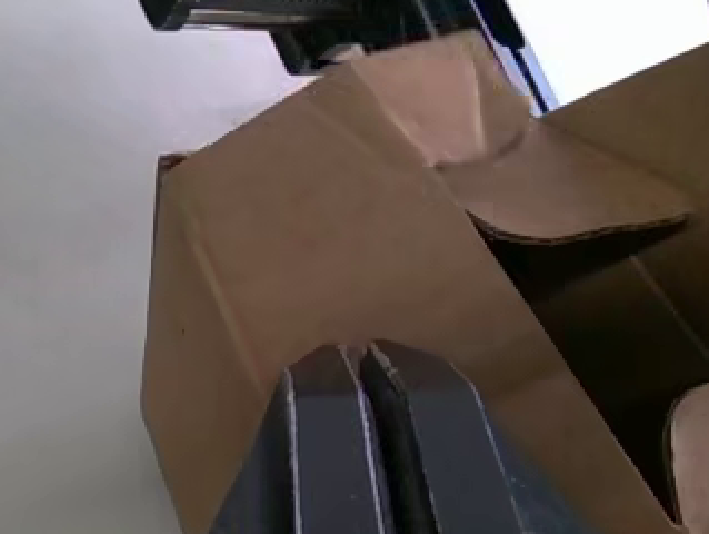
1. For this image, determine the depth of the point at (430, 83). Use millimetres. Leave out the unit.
131
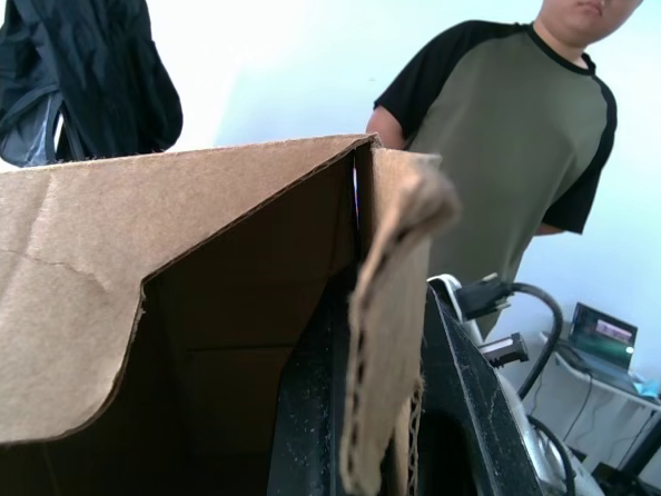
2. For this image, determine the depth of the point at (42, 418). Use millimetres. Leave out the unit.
54
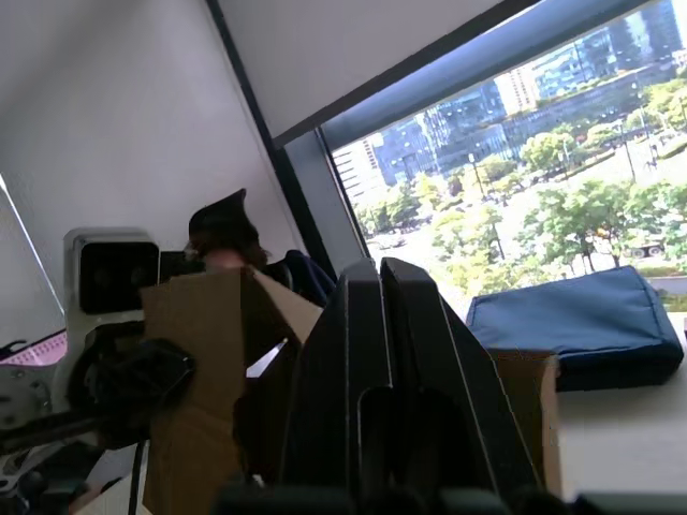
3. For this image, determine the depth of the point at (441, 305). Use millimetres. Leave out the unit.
74
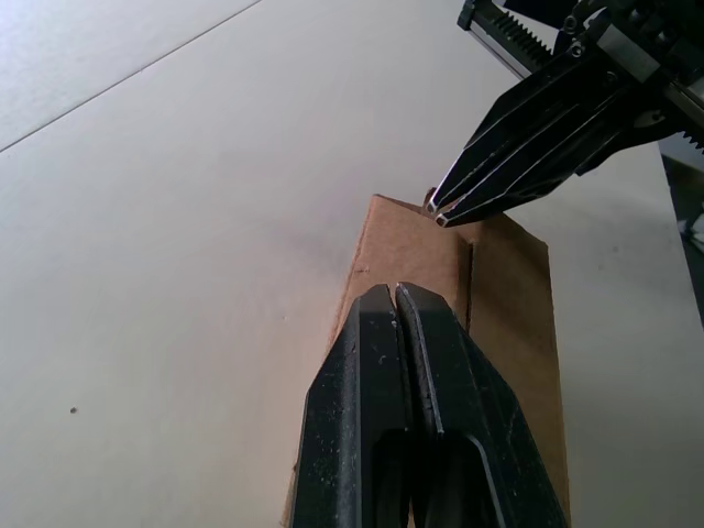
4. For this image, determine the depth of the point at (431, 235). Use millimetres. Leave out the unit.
131
